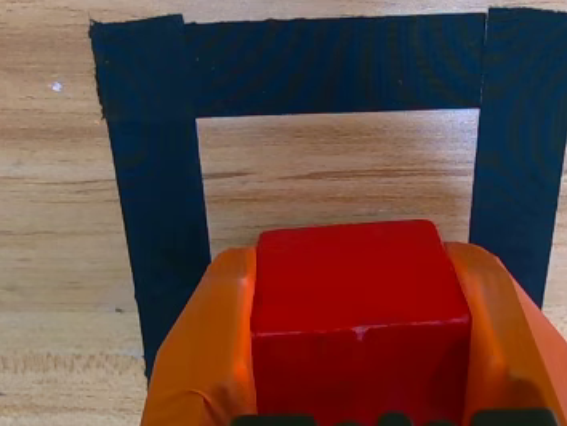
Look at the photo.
point (x=93, y=95)/point (x=486, y=345) closer to camera: Point (x=486, y=345).
range to point (x=39, y=263): 0.157m.
viewer distance to point (x=72, y=7): 0.134m.
